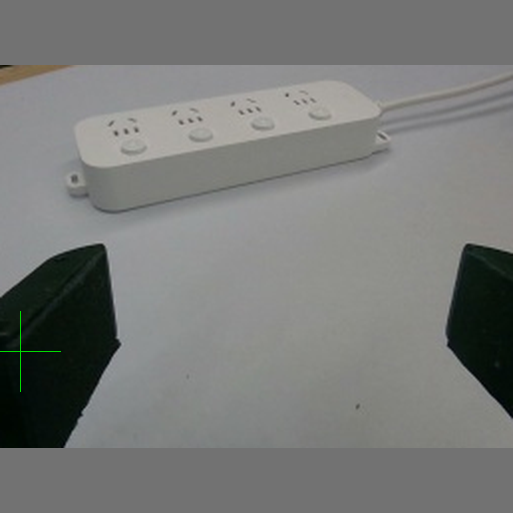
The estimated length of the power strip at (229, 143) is one hundred ninety-six millimetres.
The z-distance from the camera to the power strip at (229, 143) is two hundred sixty-three millimetres.
